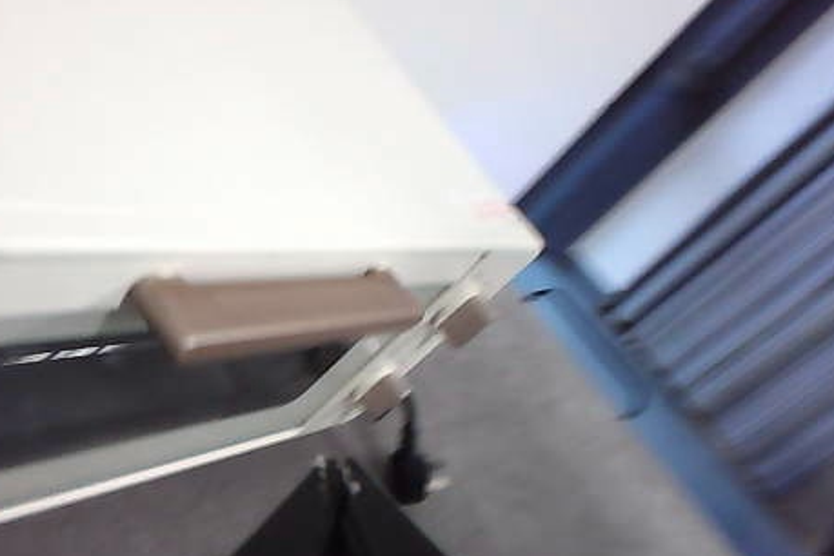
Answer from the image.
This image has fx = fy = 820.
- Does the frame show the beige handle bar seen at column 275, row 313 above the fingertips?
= yes
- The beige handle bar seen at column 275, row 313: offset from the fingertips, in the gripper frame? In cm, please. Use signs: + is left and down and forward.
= (+2.2, +2.5, +15.8)
